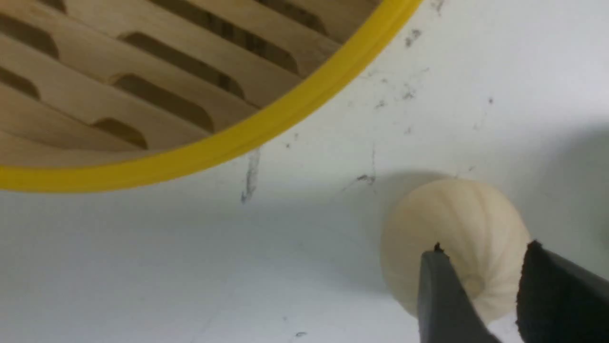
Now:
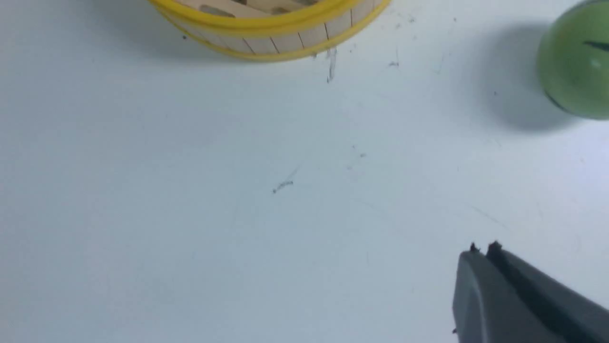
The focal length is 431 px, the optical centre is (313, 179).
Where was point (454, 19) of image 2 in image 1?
[489, 99]
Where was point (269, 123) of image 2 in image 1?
[141, 262]
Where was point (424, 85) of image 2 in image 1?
hidden
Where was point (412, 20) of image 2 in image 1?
[408, 94]
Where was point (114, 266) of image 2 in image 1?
out of view
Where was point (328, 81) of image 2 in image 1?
[247, 197]
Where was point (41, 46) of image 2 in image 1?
out of view
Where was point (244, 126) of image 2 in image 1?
[97, 264]
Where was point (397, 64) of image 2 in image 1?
[374, 176]
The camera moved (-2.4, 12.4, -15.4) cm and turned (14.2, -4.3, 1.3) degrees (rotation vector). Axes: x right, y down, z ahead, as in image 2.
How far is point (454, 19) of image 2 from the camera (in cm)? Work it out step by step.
Same point in image 1: (489, 99)
Lens distortion: small
Without the rotation = (489, 99) rotated by (-14.2, 4.3, -1.3) degrees = (524, 202)
Parallax in y = 202 - 19 = 183 px
Pixels from centre = 202 - 179 = 23 px
Depth = (focal length · move down - pixels from centre · move ahead) / parallax = (431 · 12.4 - 23 · (-15.4)) / 183 = (5344.4 - (-354.2)) / 183 = 5698.6 / 183 = 31.1 cm
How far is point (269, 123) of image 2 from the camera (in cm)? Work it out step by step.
Same point in image 1: (141, 262)
Lens distortion: small
Without the rotation = (141, 262) rotated by (-14.2, 4.3, -1.3) degrees = (168, 381)
Parallax in y = 381 - 123 = 258 px
Pixels from centre = 381 - 179 = 202 px
Depth = (focal length · move down - pixels from centre · move ahead) / parallax = (431 · 12.4 - 202 · (-15.4)) / 258 = (5344.4 - (-3110.8)) / 258 = 8455.2 / 258 = 32.8 cm
